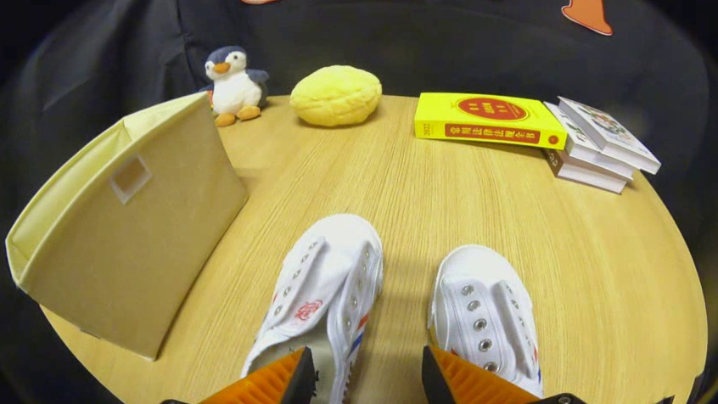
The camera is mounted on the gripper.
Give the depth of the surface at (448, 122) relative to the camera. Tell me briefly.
Depth: 16.8 inches.
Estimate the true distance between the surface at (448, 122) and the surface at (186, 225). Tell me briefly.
I'd say 16.0 inches.
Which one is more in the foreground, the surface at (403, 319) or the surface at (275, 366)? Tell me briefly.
The surface at (275, 366), by the look of it.
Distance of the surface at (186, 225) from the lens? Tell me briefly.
Estimated at 9.7 inches.
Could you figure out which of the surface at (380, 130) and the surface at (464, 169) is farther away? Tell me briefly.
The surface at (380, 130) is the farther one.
